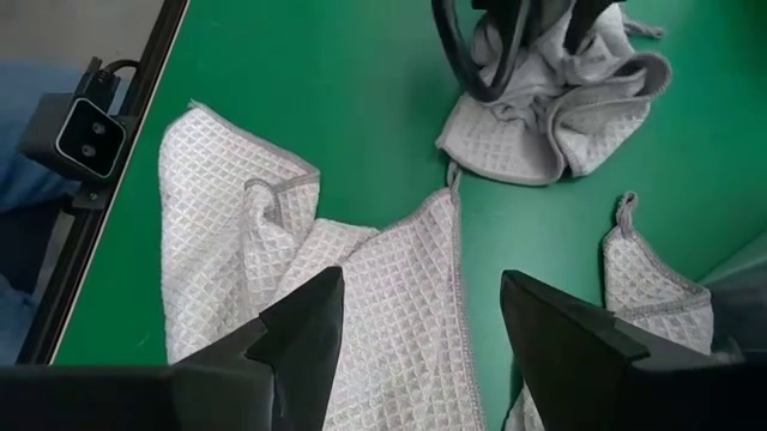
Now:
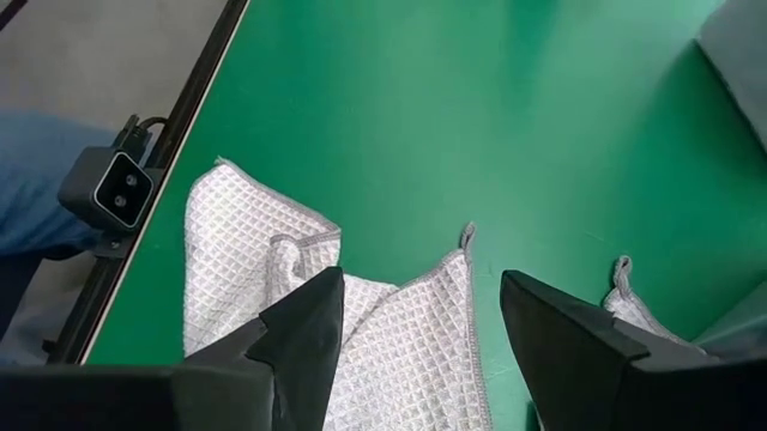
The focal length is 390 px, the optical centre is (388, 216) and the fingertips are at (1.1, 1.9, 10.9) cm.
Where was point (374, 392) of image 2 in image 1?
[346, 337]
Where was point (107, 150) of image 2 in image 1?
[68, 96]
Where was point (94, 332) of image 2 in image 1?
[74, 295]
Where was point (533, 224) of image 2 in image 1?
[528, 158]
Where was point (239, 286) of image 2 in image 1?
[216, 234]
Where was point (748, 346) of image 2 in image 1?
[762, 284]
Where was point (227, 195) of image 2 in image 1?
[201, 140]
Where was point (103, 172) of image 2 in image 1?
[64, 121]
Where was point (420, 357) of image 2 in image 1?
[400, 302]
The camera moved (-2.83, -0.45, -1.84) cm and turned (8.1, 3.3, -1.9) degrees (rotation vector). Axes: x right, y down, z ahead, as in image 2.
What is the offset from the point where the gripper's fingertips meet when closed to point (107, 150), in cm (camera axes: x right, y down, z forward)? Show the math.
Match in image 1: (68, 96)
Lens distortion: small
With the camera's turn undone = (68, 96) rotated by (-8.1, -3.3, 1.9) degrees = (44, 139)
Shift in x = 44 − 107 = -63 px
Pixels from centre = 44 − 388 = -344 px
Depth = (focal length × move right − pixels from centre × move ahead) / shift = (390 × (-2.83) − (-344) × (-1.84)) / (-63) = (-1103.7 − 632.96) / (-63) = -1736.66 / (-63) = 27.6 cm
Right of the camera ≈ -20.2 cm
Down from the camera ≈ -4.7 cm
Offset = (right, down, depth) − fingertips = (-20.2, -4.7, 27.6) − (1.1, 1.9, 10.9) = (-21.3, -6.6, 16.7) cm
Between the fingers? no
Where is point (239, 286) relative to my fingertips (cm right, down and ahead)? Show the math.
Match in image 1: (216, 234)
Lens distortion: small
With the camera's turn undone = (216, 234) rotated by (-8.1, -3.3, 1.9) degrees = (184, 285)
Shift in x = 184 − 239 = -55 px
Pixels from centre = 184 − 388 = -204 px
Depth = (focal length × move right − pixels from centre × move ahead) / shift = (390 × (-2.83) − (-204) × (-1.84)) / (-55) = (-1103.7 − 375.36) / (-55) = -1479.06 / (-55) = 26.9 cm
Right of the camera = (x − centre x) × depth / focal length = (239 − 388) × 26.9 / 390 = -10.3 cm
Down from the camera = (y − centre y) × depth / focal length = (286 − 216) × 26.9 / 390 = 4.8 cm
Offset = (right, down, depth) − fingertips = (-10.3, 4.8, 26.9) − (1.1, 1.9, 10.9) = (-11.4, 2.9, 16.0) cm
Between the fingers? no
